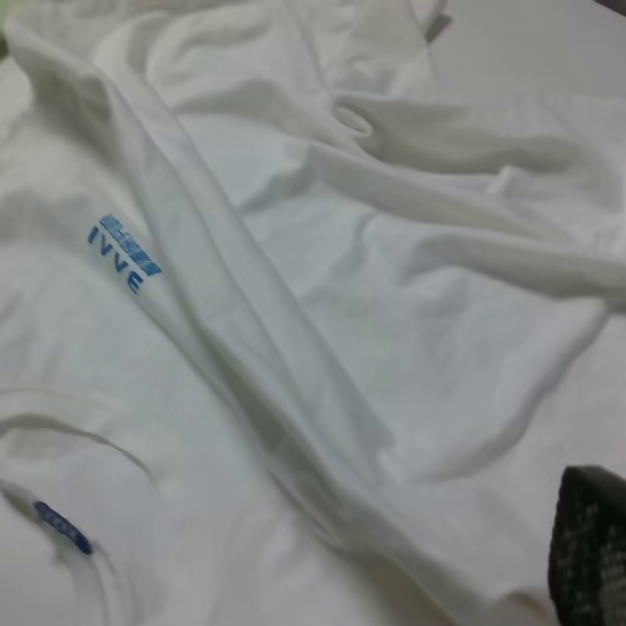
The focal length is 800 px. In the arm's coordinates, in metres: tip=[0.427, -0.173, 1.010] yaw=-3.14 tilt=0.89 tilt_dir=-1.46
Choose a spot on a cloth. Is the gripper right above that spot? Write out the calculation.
Cloth: pixel (241, 254)
Going straight down, the gripper lands: below the image
Offset right in the image ≈ -0.023 m
Offset up in the image ≈ 0.189 m
Image right, in the arm's axes = (cos(yaw), sin(yaw)) = (cos(-3.14), sin(-3.14)) = (-1.000, -0.002)
Image up, in the arm's axes = (-sin(yaw), cos(yaw)) = (0.002, -1.000)
Move = offset right × image right + offset up × image up = -0.023 × (-1.000, -0.002) + 0.189 × (0.002, -1.000) = (0.023, -0.189) m
Target = tip + move = (0.427, -0.173) + (0.023, -0.189) = (0.450, -0.362) m
Length of the move = √(0.023² + (-0.189)²) = 0.190 m
Lined up (within 0.02 m)? 0.190 ≥ 0.02, so no
